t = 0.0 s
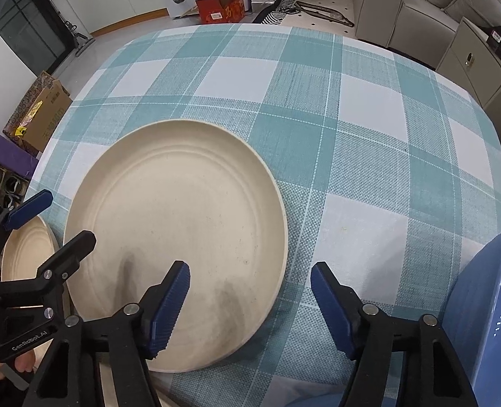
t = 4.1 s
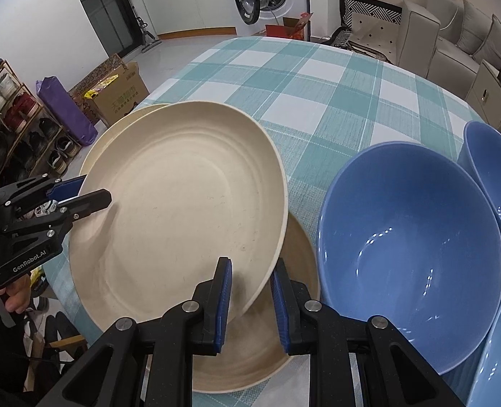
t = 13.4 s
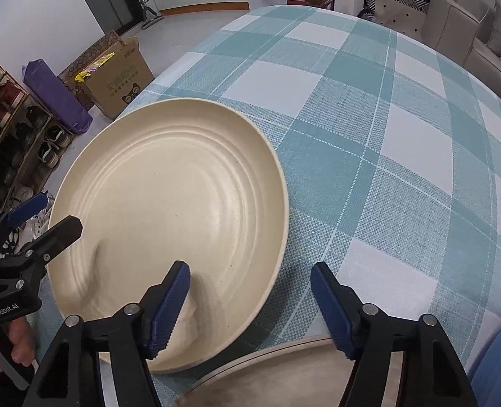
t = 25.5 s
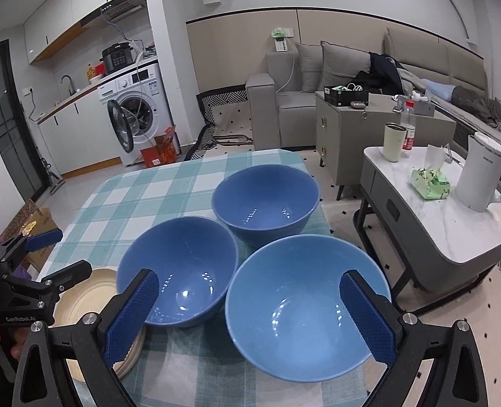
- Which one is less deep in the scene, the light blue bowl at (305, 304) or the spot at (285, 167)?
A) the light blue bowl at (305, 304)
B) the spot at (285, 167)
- A
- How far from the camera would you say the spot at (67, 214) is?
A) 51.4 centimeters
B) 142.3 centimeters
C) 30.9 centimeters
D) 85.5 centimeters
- B
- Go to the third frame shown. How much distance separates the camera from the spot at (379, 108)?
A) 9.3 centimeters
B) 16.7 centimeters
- B
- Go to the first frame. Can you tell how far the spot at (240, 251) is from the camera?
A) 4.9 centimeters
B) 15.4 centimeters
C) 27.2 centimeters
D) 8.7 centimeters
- B
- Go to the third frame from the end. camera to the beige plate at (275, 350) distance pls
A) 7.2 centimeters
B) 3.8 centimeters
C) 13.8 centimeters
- C
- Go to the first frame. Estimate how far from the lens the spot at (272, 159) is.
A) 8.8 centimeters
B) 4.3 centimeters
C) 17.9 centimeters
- C
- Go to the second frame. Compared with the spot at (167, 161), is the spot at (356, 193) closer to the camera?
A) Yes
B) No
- A
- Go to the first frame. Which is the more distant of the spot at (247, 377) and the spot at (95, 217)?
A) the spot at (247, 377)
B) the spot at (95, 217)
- B
